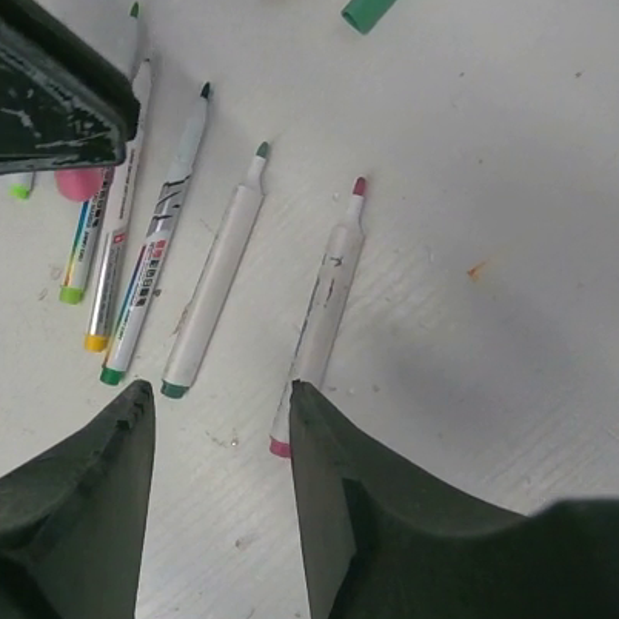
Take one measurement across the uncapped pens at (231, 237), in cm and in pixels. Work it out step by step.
Actual span: about 11.1 cm
Endpoints: (171, 396), (268, 143)
Apparent span = sqrt((268 - 171)^2 + (396 - 143)^2) = 271 px
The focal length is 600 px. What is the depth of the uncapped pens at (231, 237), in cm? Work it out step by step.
Distance from the camera = focal length * actual span / apparent span = 600 * 11.1 / 271 = 24.6 cm
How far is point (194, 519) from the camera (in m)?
0.259
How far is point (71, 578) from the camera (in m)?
0.069
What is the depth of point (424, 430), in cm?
22.6
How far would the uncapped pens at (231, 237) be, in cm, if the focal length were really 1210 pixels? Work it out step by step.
Distance from the camera = focal length * actual span / apparent span = 1210 * 11.1 / 271 = 49.6 cm
